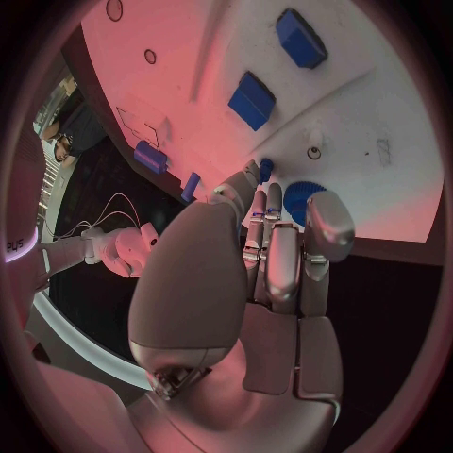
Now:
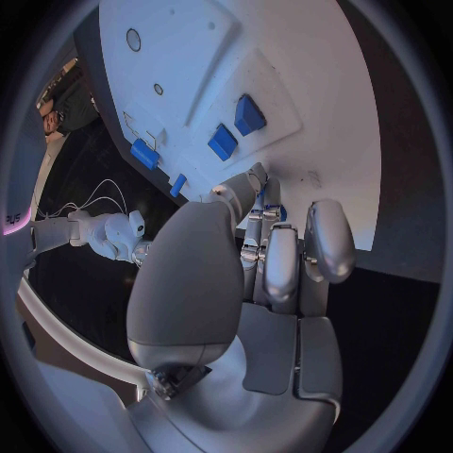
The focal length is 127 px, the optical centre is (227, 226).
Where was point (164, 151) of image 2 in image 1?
[171, 149]
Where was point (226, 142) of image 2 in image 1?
[259, 100]
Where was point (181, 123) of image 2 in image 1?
[185, 95]
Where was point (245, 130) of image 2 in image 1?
[303, 55]
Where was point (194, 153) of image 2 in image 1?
[208, 139]
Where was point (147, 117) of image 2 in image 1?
[144, 106]
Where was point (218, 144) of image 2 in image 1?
[249, 100]
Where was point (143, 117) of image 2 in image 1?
[139, 107]
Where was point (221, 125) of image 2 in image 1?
[247, 74]
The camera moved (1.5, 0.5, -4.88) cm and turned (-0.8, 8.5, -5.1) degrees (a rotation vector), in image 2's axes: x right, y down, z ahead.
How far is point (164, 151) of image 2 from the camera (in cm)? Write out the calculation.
In image 1: (171, 149)
Lens distortion: too large to triangulate
Depth by eye: about 20.5 cm
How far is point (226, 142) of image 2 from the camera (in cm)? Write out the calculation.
In image 1: (259, 100)
Lens distortion: too large to triangulate
Depth by eye: about 10.4 cm
